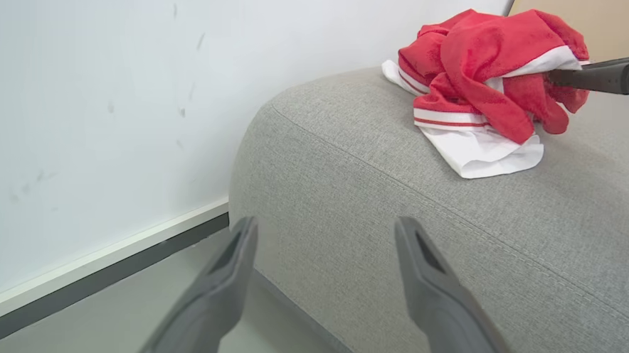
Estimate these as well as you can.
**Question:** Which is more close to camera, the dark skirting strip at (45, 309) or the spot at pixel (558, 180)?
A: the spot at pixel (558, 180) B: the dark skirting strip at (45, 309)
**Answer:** A

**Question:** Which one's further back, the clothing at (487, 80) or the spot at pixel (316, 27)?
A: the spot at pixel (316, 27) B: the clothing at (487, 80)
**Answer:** A

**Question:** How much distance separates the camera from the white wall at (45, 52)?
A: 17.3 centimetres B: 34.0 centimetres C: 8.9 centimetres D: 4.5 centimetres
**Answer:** B

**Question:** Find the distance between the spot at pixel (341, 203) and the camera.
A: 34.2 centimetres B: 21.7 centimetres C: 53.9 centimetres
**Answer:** A

